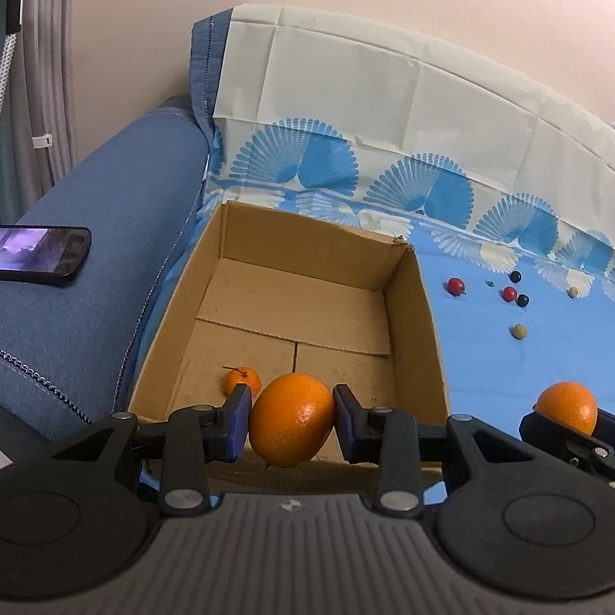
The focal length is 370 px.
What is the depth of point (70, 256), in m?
0.303
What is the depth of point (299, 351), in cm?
46.7
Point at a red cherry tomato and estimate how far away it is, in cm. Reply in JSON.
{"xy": [456, 287], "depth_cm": 64.0}
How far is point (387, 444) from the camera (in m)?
0.083
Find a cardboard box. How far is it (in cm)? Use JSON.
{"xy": [278, 293], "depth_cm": 52.8}
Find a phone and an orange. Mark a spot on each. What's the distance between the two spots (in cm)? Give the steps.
Phone: at (9, 253), depth ≈ 28.2 cm
Orange: at (291, 420), depth ≈ 12.7 cm
Difference across the image ≈ 29.7 cm
Depth difference = 28.2 - 12.7 = 15.5 cm
Distance = √(difference across the image² + depth difference²) = √(29.7² + 15.5²) = 33.5 cm
